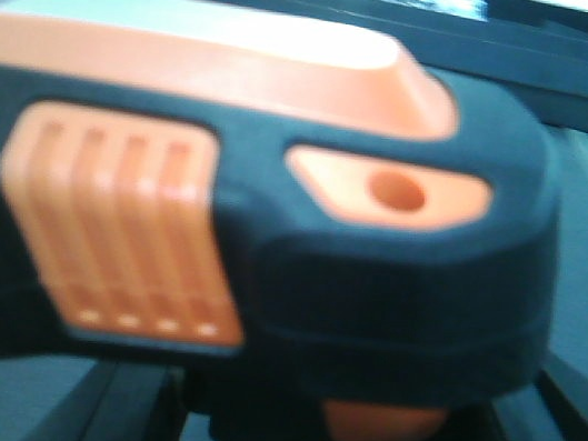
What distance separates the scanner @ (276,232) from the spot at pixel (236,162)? My estimate is 0.008 m.
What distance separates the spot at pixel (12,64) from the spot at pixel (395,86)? My estimate is 0.040 m.
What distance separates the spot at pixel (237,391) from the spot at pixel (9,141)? My estimate is 0.047 m.
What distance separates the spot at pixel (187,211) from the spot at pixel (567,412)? My estimate is 0.058 m.
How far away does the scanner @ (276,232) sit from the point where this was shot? Looks like 0.049 m.
